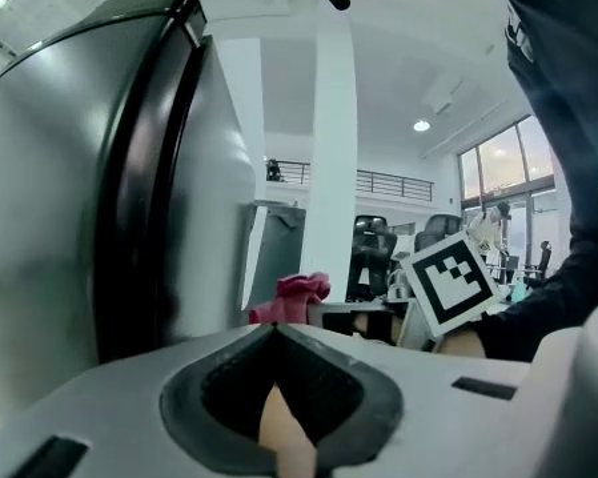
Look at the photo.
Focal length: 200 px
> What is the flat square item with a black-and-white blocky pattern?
It is a fiducial marker, the kind used for visual tracking.
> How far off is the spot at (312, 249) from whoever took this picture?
915 mm.
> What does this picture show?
A wide-angle view from a gripper beside a shiny metallic appliance-like surface, with a person's dark-sleeved arm, a square marker and a bright office-like room with chairs behind.
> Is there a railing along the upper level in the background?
Yes, there is.
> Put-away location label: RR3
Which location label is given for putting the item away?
RR3
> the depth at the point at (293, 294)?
It's roughly 214 mm from the lens.
